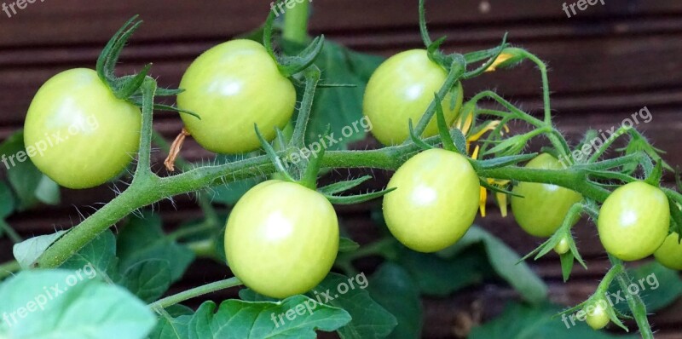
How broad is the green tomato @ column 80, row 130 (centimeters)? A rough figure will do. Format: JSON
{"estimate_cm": 2}
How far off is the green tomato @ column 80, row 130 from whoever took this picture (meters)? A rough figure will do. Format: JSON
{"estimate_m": 0.20}
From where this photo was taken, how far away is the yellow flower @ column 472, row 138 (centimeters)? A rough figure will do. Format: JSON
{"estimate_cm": 23}
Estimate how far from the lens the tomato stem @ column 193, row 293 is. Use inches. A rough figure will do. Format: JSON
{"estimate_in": 8}
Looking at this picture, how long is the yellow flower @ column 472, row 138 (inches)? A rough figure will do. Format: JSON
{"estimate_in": 1}
